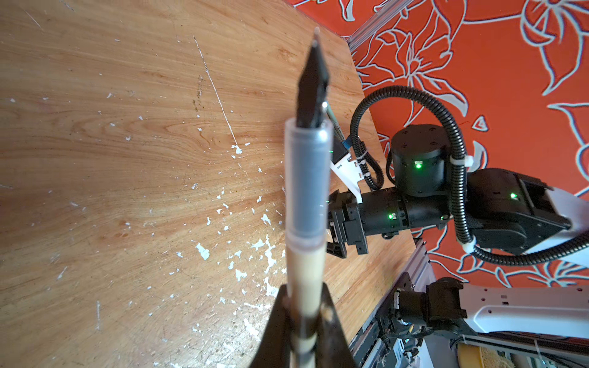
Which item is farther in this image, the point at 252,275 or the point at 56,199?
the point at 252,275

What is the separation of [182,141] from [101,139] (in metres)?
0.075

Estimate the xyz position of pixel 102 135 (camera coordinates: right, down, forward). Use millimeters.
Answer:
(-201, -39, 210)

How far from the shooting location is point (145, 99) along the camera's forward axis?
0.808 ft

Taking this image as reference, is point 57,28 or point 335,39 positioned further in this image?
point 335,39

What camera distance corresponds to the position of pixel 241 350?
0.804 ft

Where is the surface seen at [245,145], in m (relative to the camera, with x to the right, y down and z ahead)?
(-0.085, -0.047, 0.326)

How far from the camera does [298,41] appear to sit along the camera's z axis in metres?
0.520

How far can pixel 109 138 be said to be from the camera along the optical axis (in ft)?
0.698

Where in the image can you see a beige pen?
(306, 270)

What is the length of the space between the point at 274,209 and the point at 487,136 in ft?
2.132

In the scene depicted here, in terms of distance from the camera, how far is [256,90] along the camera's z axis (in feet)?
1.232

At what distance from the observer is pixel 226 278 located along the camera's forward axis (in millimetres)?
255

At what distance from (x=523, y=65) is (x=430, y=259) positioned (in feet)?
1.921

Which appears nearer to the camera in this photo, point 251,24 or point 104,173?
point 104,173

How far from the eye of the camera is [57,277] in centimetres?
16.8

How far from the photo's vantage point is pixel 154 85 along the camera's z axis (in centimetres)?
25.7

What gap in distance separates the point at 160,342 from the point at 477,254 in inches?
13.42
